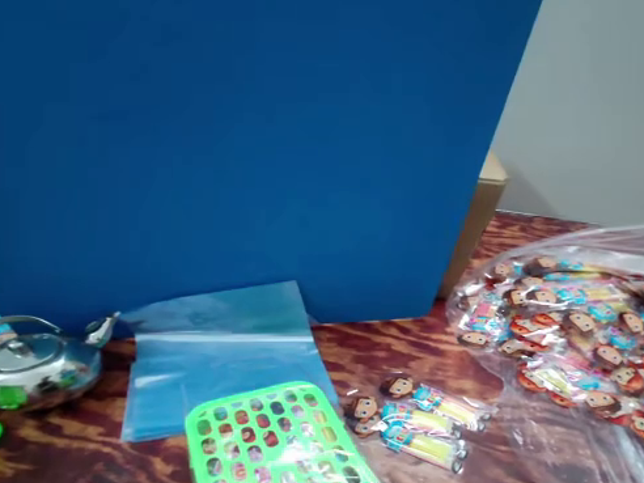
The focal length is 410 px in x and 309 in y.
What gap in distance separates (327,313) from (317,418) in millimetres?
290

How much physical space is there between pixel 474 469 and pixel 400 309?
32.7 centimetres

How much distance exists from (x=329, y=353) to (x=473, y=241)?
1.013 ft

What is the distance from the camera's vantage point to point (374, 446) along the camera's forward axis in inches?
16.61

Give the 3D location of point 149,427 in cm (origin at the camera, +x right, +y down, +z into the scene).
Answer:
(-20.7, 29.0, 45.0)

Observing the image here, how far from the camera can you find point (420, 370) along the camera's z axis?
0.548 m

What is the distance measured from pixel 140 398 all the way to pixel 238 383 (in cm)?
12.2

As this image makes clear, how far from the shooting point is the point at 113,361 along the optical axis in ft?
1.872

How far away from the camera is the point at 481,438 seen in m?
0.427

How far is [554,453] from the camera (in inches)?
16.00

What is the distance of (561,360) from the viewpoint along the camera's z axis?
21.37 inches

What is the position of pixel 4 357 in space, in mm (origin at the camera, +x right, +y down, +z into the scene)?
(-362, 177, 470)

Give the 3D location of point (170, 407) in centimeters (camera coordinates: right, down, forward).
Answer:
(-18.9, 27.0, 47.5)

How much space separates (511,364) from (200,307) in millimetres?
474

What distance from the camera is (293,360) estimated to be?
566 mm

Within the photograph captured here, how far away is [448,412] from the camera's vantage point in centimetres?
46.7

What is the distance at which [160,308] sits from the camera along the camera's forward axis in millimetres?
604
